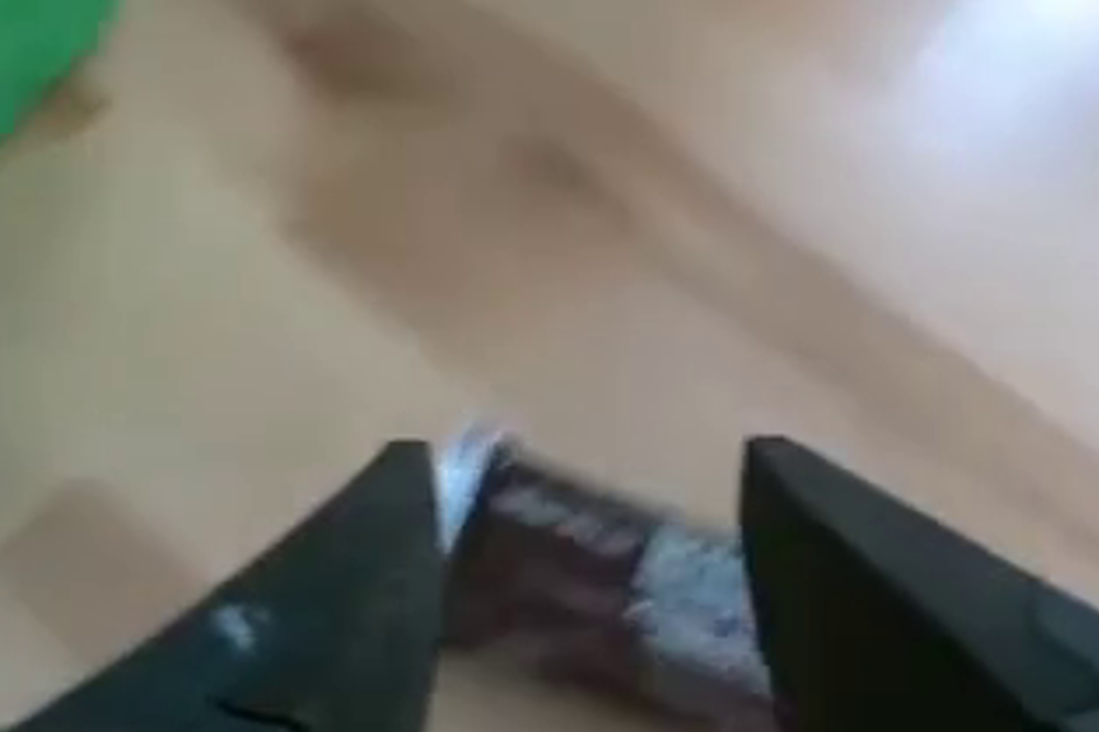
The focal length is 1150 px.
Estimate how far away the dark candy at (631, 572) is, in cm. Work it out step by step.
Physical span ≈ 2.6 cm
Edges: (585, 691), (656, 508)
Apparent span = √((656 − 585)² + (691 − 508)²) = 196 px
Depth = focal length × physical span / apparent span = 1150 × 2.6 / 196 = 15.3 cm
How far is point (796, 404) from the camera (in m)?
0.174
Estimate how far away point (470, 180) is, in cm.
18.6
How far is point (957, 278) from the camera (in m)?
0.186
